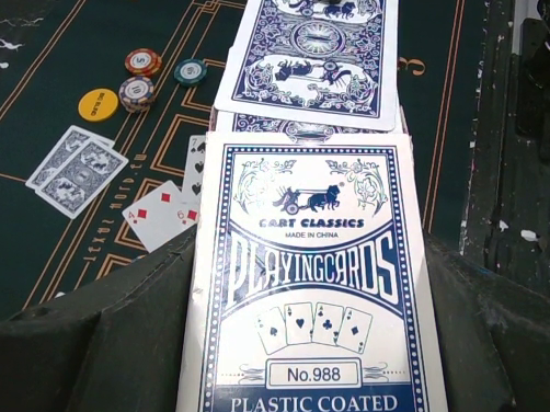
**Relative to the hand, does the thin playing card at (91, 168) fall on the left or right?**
It's left for the thin playing card at (91, 168).

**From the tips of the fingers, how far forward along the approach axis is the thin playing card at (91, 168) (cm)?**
The thin playing card at (91, 168) is 24.5cm ahead.

